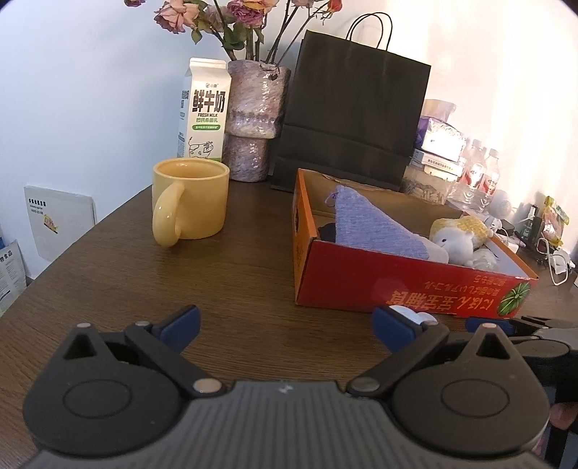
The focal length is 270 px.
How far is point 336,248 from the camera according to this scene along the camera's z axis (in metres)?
0.21

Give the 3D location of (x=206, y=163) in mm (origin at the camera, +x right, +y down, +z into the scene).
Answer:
(-110, -105, 347)

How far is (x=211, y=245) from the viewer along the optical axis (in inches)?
12.08

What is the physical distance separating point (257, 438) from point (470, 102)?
2.523ft

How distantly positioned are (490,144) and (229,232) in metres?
0.71

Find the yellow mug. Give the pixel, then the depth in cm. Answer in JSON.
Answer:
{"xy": [190, 200], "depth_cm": 28.0}

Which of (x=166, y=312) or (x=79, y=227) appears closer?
(x=166, y=312)

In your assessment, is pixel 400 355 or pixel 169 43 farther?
pixel 169 43

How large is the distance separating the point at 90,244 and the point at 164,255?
102 mm

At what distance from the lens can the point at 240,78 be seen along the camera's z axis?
1.382 feet

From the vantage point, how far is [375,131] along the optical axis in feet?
1.53

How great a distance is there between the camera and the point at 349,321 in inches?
9.36

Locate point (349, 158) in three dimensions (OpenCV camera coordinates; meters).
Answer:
(0.122, -0.160, 0.496)

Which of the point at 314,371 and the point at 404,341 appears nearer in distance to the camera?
the point at 404,341

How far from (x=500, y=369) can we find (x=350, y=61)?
522 millimetres

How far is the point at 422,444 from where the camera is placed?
3.7 centimetres

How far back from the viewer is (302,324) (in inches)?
8.92

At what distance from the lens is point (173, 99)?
0.55 meters
